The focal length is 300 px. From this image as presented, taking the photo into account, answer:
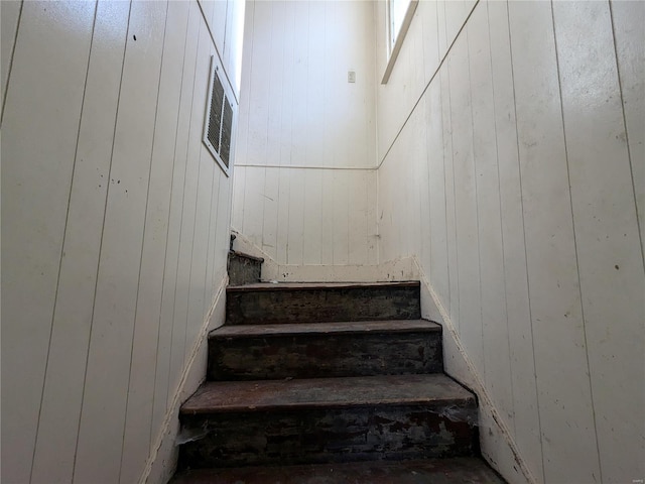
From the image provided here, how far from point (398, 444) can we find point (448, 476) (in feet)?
0.50

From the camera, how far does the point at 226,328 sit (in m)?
1.33

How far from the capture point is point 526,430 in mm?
783

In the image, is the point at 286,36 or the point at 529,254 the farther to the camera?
the point at 286,36

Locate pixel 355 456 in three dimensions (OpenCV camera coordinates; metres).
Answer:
(0.10, 0.66, 0.93)

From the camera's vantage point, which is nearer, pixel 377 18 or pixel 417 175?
pixel 417 175

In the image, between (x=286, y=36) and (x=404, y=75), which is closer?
(x=404, y=75)

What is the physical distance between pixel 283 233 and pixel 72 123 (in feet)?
6.60

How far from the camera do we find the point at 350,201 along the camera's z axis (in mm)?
2604

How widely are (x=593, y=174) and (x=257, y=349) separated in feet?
3.70

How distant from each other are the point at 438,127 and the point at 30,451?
5.15 ft

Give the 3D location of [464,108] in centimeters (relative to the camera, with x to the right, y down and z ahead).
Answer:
(54, -51, 115)

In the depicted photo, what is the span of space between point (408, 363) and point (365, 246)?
1.41 meters

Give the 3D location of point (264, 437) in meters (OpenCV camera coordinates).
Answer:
(-0.18, 0.60, 0.93)

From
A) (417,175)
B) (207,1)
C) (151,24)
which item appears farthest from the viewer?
(417,175)

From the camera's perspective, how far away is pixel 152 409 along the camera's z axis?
2.60 ft

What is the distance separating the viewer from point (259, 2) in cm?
274

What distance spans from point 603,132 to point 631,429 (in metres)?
0.54

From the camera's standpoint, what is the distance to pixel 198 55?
1.10 meters

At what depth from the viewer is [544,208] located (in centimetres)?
74

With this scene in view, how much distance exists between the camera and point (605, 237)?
583mm

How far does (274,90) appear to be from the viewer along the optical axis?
8.74 feet

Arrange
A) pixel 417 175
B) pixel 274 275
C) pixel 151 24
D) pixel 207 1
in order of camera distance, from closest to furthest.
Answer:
1. pixel 151 24
2. pixel 207 1
3. pixel 417 175
4. pixel 274 275
